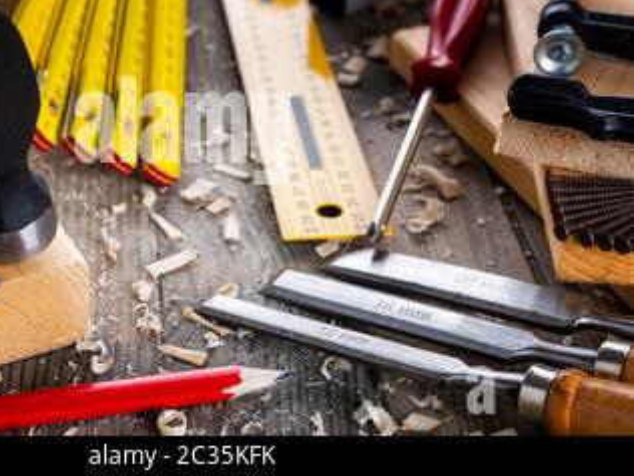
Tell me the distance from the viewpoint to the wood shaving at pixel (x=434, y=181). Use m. approximately 0.865 m
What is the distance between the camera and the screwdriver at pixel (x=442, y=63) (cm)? approximately 88.3 cm
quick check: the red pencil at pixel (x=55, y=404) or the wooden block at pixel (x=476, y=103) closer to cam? the red pencil
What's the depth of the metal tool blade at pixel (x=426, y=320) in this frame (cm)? approximately 77.4 cm
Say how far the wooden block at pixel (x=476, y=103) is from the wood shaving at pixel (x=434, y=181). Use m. approximately 0.041 m
